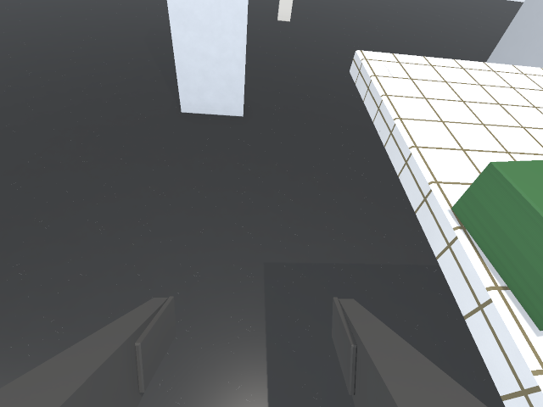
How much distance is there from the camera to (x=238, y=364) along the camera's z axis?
0.782 metres

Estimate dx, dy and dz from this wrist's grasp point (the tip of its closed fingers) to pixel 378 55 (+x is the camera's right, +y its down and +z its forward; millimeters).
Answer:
(139, -228, 243)

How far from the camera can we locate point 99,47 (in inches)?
73.69

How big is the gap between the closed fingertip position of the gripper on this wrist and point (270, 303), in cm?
81.2

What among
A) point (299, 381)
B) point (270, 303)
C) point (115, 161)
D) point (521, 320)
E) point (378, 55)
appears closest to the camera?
point (521, 320)

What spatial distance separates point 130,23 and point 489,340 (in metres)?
2.671

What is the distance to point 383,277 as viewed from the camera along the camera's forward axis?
0.999 meters

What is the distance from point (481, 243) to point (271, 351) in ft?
2.434

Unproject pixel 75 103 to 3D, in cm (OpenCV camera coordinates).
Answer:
(-94.2, -48.4, 145.9)

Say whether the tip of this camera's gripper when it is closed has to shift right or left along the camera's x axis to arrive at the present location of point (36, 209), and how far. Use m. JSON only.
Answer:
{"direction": "left", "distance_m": 0.793}

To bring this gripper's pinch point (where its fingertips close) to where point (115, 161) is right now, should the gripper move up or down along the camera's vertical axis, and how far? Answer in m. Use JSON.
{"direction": "up", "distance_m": 0.217}

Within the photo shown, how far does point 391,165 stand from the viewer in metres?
1.398

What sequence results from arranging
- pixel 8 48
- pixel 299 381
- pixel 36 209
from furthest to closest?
1. pixel 8 48
2. pixel 36 209
3. pixel 299 381

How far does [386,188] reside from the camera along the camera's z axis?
1290 millimetres

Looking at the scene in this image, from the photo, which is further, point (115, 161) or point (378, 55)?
point (115, 161)

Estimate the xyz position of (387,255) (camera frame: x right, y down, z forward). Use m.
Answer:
(0.405, 0.183, 1.059)

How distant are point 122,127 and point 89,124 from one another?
145 mm

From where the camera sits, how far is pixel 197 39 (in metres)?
1.249

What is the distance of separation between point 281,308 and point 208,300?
0.705 ft

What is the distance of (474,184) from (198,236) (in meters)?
0.931

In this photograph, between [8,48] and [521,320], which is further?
[8,48]

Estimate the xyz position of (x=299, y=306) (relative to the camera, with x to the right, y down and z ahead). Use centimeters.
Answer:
(8.5, 30.7, 90.3)

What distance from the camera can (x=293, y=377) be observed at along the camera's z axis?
77.5cm

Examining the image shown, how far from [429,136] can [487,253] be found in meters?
0.122

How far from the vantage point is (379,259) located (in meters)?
1.046

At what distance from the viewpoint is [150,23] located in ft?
7.233
